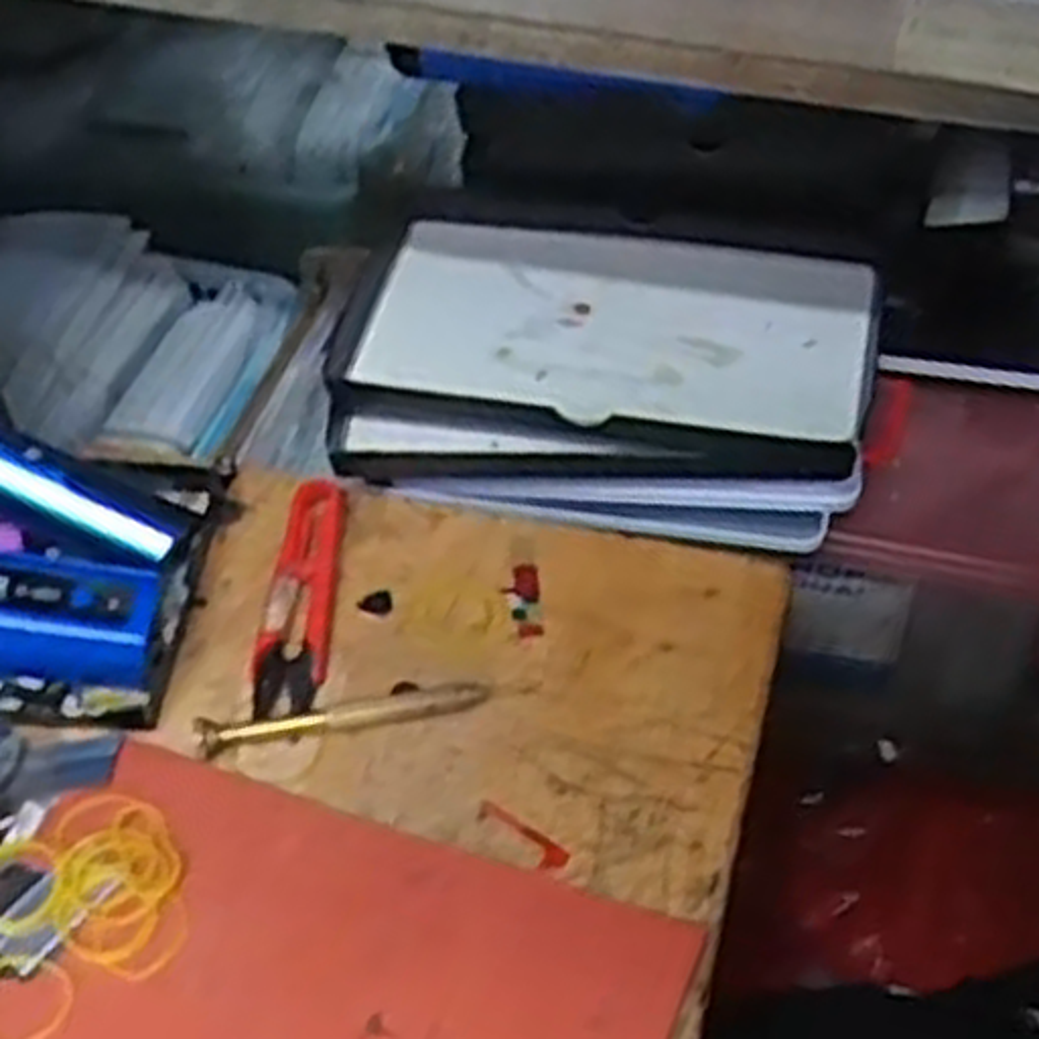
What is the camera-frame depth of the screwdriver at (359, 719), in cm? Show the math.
Opposite edges: (197, 739), (489, 698)
Real size across the view ≈ 9.8 cm
Size in pixels = √((489 - 197)² + (739 - 698)²) = 295 px
Focal length ≈ 1480 px
Depth = focal length × real size / size in pixels = 1480 × 9.8 / 295 = 49.2 cm
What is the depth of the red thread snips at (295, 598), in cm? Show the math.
Opposite edges: (324, 479), (292, 714)
Real size across the view ≈ 8.2 cm
Size in pixels = √((324 - 292)² + (714 - 479)²) = 237 px
Depth = focal length × real size / size in pixels = 1480 × 8.2 / 237 = 51.2 cm
